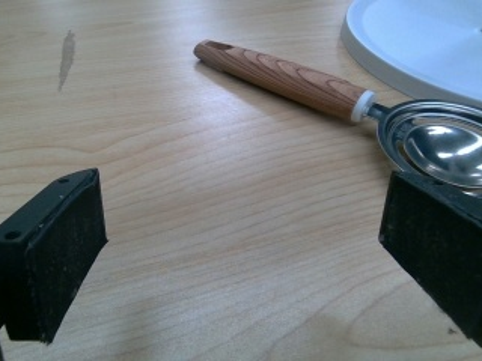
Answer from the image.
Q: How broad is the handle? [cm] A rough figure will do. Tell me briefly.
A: I'd put it at 2 cm.
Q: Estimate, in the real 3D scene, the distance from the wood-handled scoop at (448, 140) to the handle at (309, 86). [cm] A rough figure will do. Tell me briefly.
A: Best guess: 7 cm.
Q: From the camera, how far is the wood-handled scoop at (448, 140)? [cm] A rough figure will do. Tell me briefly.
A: It's roughly 16 cm from the lens.
